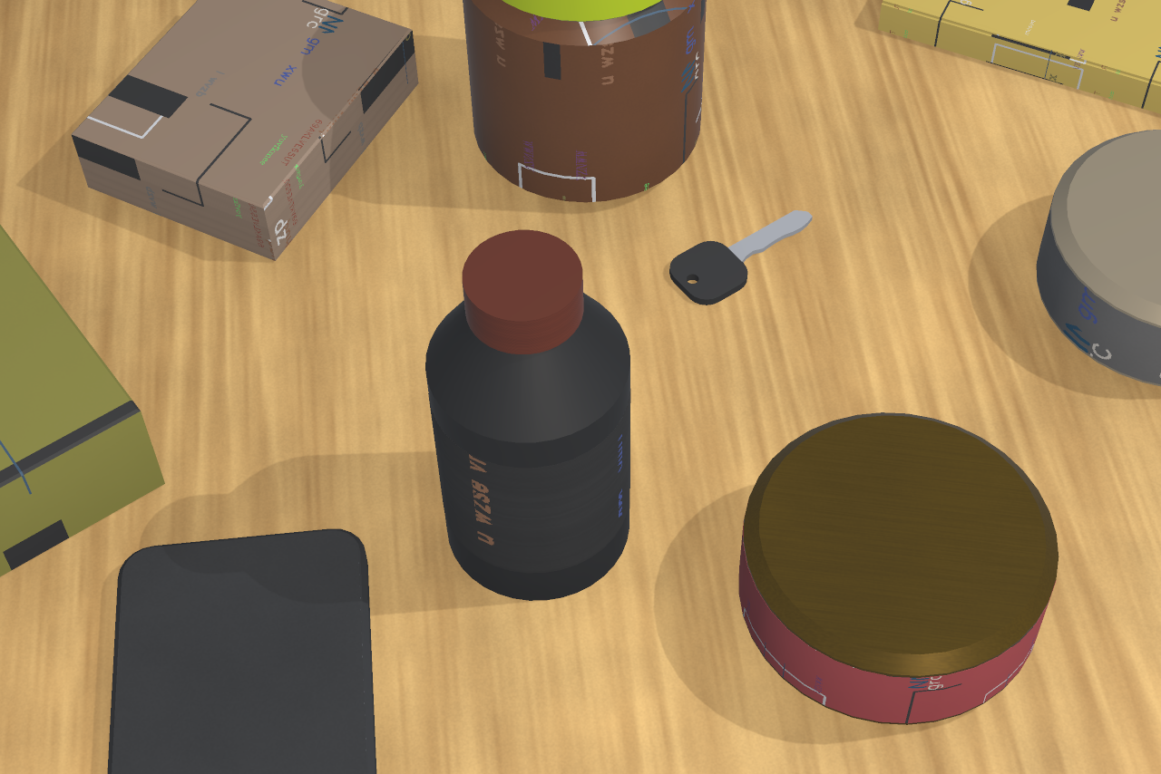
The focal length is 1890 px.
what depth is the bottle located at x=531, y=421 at 47.7 centimetres
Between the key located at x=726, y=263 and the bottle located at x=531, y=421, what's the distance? 15.6 centimetres
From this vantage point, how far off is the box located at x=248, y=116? 62.4 centimetres
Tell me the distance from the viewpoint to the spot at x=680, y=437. 57.4 centimetres
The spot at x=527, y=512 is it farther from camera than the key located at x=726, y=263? no
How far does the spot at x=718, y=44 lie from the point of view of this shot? 68.0 centimetres
